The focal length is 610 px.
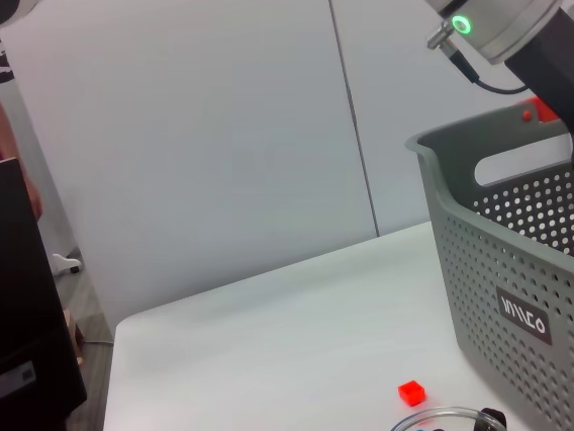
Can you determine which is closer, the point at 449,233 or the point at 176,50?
the point at 449,233

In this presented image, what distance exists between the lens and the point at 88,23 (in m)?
0.76

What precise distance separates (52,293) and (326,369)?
42.2cm

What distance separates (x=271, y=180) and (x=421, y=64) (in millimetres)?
263

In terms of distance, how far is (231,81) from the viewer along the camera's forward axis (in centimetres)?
80.8

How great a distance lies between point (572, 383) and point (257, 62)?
583 millimetres

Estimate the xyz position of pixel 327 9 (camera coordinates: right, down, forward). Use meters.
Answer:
(0.054, -0.269, 0.807)

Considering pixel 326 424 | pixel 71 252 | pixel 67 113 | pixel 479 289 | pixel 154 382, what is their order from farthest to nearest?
pixel 71 252 > pixel 67 113 > pixel 154 382 > pixel 326 424 > pixel 479 289

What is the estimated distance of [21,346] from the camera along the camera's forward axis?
2.605ft

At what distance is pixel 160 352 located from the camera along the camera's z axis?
707mm

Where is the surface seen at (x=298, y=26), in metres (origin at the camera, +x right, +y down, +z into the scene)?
(0.015, -0.246, 0.807)

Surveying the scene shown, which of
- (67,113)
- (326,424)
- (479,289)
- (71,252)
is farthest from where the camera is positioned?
(71,252)

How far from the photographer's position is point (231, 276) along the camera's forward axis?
2.845 feet

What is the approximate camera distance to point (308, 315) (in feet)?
2.30

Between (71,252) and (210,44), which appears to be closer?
(210,44)

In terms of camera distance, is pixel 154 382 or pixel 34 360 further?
pixel 34 360

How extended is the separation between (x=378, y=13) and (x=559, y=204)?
15.20 inches

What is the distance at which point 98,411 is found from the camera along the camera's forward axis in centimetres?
206.4

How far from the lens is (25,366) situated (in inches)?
31.65

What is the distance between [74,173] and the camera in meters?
0.80

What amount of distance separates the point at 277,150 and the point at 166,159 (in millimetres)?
149

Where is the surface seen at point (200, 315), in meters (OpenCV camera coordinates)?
(-0.110, 0.127, 0.779)

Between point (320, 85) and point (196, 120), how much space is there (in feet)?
0.57
